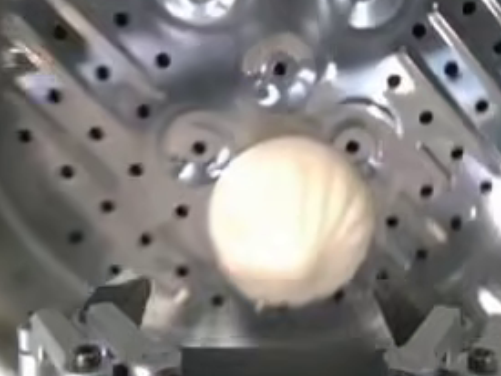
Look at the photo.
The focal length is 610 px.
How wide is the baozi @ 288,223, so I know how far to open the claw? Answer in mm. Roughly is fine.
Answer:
74 millimetres
